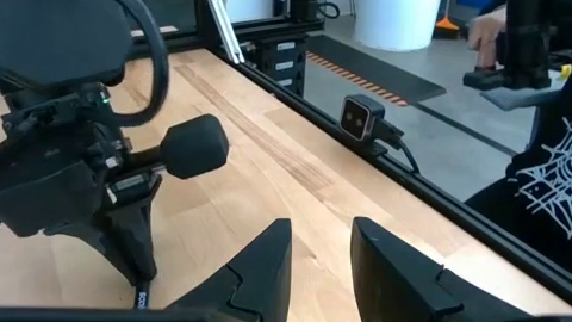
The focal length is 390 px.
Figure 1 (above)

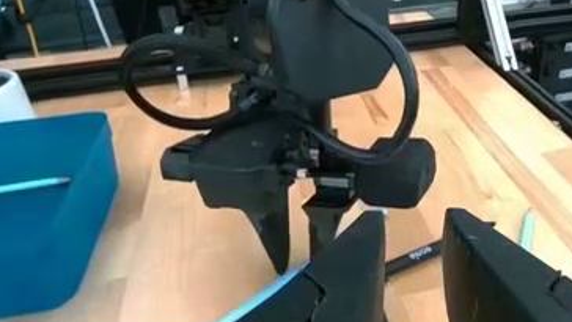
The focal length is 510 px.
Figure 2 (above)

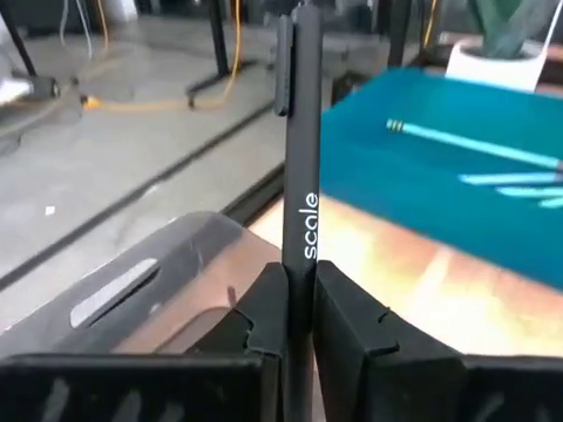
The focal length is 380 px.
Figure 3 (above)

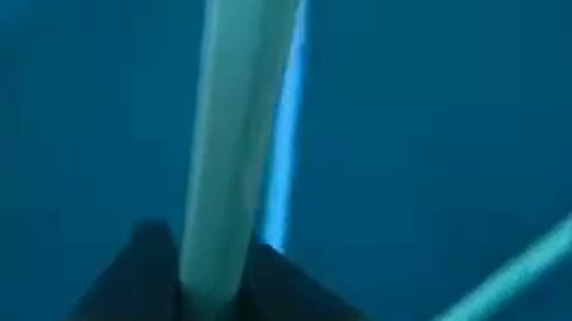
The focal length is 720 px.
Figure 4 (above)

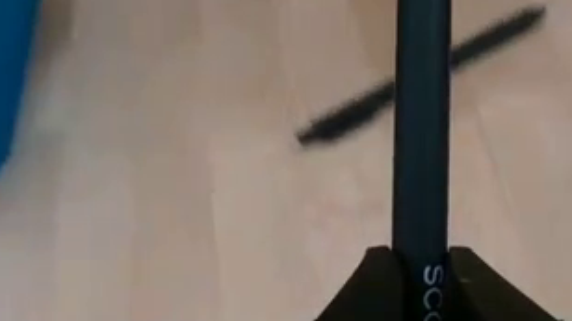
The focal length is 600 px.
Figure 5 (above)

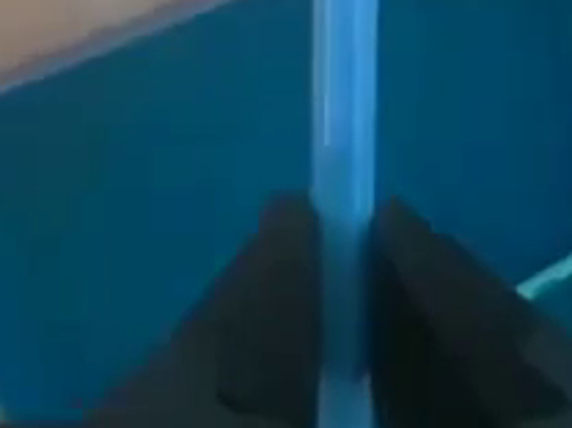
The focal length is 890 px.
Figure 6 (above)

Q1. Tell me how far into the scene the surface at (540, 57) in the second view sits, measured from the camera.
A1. 728mm

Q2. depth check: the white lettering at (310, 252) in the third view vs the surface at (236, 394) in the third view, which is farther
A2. the white lettering at (310, 252) in the third view

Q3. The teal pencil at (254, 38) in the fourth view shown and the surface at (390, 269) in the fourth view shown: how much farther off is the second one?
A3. 170mm

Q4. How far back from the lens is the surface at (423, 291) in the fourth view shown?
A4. 235mm

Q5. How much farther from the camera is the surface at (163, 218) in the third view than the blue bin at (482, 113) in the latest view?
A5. 1354mm

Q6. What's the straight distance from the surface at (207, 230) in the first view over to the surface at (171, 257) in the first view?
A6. 41mm

